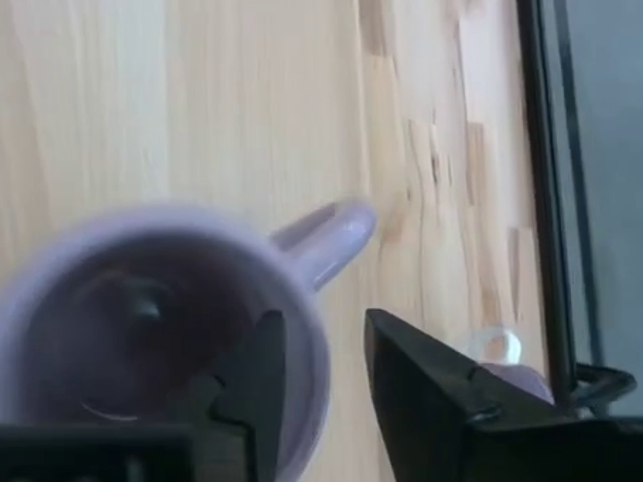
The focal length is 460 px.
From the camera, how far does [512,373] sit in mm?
367

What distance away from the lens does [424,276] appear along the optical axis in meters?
0.465

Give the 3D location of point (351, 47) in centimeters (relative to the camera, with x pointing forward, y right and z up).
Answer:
(26.3, 1.6, 11.0)

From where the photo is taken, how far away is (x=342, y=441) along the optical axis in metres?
0.403

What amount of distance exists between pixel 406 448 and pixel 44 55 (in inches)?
8.03

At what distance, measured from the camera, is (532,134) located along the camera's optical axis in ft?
1.838

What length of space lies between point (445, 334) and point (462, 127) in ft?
0.725

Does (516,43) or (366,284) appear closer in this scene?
(366,284)

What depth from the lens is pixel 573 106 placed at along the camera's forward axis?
2091mm

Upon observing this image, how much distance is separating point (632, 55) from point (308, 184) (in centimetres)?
272.8

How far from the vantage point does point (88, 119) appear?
0.191 m

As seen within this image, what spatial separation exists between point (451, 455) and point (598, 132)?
246.5cm

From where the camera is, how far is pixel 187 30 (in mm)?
216

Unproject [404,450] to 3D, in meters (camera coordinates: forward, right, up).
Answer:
(0.081, 0.014, -0.037)

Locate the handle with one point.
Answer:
(329,232)

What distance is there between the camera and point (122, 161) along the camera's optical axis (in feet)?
0.645

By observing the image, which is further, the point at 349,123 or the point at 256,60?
the point at 349,123

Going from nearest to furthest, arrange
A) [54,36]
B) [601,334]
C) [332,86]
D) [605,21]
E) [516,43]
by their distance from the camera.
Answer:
1. [54,36]
2. [332,86]
3. [516,43]
4. [601,334]
5. [605,21]
